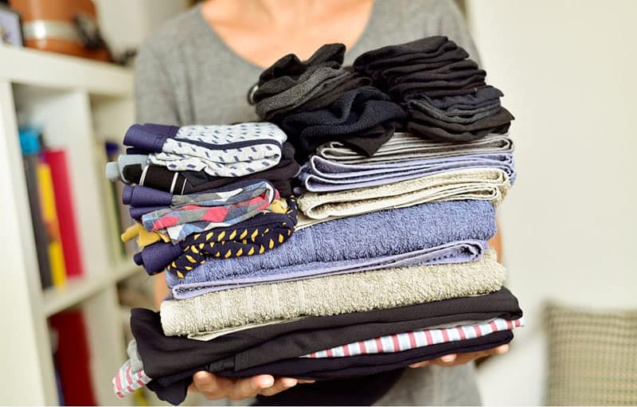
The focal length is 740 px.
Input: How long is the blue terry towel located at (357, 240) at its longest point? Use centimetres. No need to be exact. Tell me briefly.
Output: Around 34 centimetres long.
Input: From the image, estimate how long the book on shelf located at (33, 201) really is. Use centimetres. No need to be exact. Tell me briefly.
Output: close to 27 centimetres
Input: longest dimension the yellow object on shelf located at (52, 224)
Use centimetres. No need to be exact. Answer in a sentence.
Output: I'd put the yellow object on shelf located at (52, 224) at 21 centimetres.
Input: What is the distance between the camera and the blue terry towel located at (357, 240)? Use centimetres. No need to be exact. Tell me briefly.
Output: Roughly 74 centimetres from the viewpoint.
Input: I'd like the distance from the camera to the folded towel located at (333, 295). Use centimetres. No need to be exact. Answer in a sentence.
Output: The depth is 74 centimetres.
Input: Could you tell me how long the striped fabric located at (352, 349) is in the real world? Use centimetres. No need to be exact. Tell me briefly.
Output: 42 centimetres, roughly.
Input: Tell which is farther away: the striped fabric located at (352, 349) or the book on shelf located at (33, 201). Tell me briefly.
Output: Farther: the book on shelf
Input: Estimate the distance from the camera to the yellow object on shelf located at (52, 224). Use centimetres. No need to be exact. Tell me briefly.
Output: 125 centimetres.
